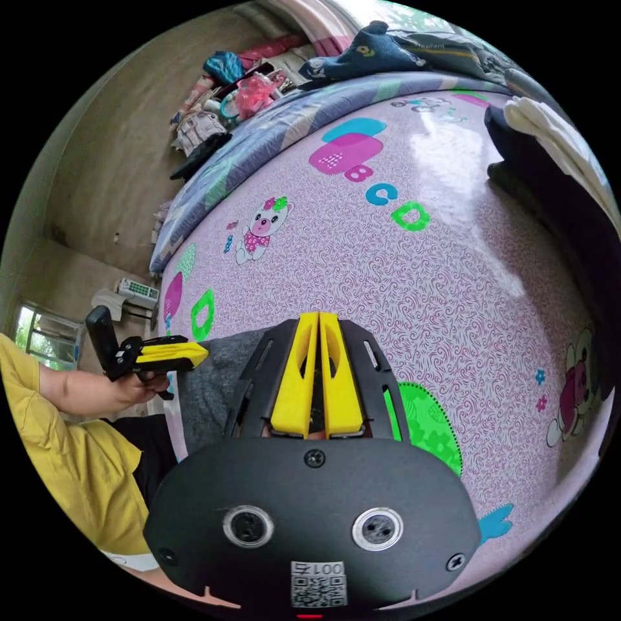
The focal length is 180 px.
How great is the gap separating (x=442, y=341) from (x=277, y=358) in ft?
0.408

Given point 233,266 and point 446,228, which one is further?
point 233,266

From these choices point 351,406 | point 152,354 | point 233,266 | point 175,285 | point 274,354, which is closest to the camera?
point 351,406

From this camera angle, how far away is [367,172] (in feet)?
0.625

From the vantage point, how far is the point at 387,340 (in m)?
0.142

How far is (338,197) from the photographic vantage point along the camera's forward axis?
201 mm

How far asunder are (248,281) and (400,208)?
209 mm

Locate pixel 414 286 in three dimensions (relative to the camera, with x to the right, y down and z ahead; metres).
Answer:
(0.086, -0.027, 0.141)

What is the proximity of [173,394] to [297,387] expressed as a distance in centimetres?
34.8

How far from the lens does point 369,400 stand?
2.59 inches

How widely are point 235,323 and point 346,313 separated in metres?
0.151

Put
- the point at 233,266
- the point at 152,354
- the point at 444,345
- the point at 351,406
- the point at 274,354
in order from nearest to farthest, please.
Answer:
the point at 351,406 → the point at 274,354 → the point at 444,345 → the point at 152,354 → the point at 233,266

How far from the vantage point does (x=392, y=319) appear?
144 mm

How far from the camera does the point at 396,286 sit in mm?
148

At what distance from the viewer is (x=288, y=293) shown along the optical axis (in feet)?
0.659

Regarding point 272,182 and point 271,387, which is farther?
point 272,182

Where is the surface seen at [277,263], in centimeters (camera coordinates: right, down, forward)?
(-4.6, -6.8, 22.1)

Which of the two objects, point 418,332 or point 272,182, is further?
point 272,182

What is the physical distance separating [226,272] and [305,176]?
0.662ft

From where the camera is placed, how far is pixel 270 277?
0.220 metres

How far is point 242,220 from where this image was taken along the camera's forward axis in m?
0.295

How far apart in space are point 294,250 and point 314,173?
15.3cm

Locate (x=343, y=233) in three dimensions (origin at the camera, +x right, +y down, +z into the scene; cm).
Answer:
(3.3, -9.2, 18.6)
